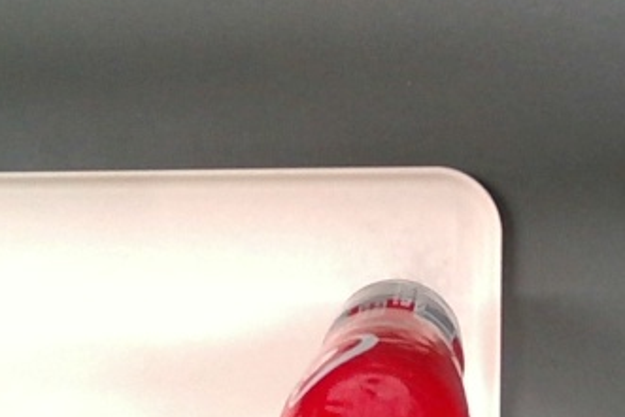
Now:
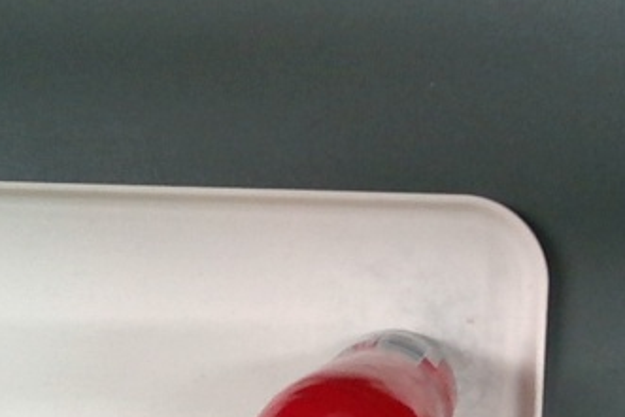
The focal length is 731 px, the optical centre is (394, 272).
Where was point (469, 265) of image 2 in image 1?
[442, 220]
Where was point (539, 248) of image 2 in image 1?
[494, 204]
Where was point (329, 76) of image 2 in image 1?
[329, 79]
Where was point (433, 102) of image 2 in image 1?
[410, 96]
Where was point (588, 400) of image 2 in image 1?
[537, 319]
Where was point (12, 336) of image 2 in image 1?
[93, 291]
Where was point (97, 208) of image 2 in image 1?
[154, 189]
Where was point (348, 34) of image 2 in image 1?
[342, 46]
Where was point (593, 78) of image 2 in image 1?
[531, 73]
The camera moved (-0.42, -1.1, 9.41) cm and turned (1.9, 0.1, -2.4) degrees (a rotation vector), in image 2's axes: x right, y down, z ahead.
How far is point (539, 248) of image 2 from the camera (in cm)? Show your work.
Match in image 1: (494, 204)
Lens distortion: small
Corrected for the turn = (494, 204) rotated by (-1.9, -0.1, 2.4) degrees = (495, 233)
Disparity in x = 495 - 539 = -44 px
Pixels from centre = 495 - 394 = 101 px
Depth = (focal length * move right - pixels from centre * move ahead) / disparity = (731 * (-0.42) - 101 * 9.41) / (-44) = (-307.02 - 950.41) / (-44) = -1257.43 / (-44) = 28.6 cm
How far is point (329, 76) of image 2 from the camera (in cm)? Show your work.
Match in image 1: (329, 79)
Lens distortion: small
Corrected for the turn = (329, 79) rotated by (-1.9, -0.1, 2.4) degrees = (336, 102)
Disparity in y = 102 - 76 = 26 px
Pixels from centre = 102 - 272 = -170 px
Depth = (focal length * move down - pixels from centre * move ahead) / disparity = (731 * (-1.1) - (-170) * 9.41) / 26 = (-804.1 - (-1599.7)) / 26 = 795.6 / 26 = 30.6 cm
